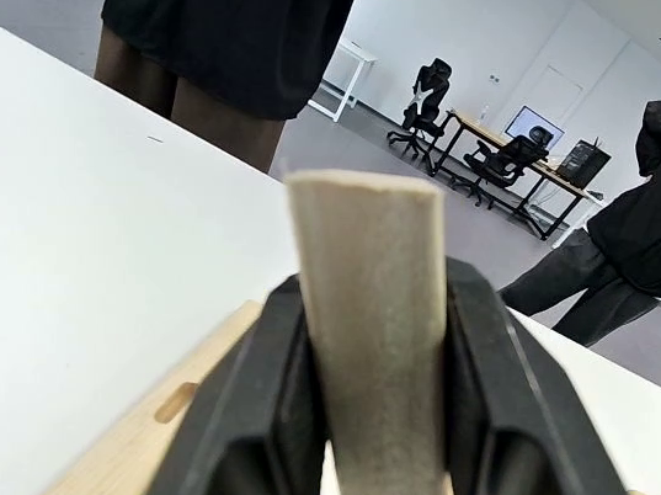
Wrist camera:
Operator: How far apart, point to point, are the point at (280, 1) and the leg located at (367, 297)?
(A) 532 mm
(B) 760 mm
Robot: B
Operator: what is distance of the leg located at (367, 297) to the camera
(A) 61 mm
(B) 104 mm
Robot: A
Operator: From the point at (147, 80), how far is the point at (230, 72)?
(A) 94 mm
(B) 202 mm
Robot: B
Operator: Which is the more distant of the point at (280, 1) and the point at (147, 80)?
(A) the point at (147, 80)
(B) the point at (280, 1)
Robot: A
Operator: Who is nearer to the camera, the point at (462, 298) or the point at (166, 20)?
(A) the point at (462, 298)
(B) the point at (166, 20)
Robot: A
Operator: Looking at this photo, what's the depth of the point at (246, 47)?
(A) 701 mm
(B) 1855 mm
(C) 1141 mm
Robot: A
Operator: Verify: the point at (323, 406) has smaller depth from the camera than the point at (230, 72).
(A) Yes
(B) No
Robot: A
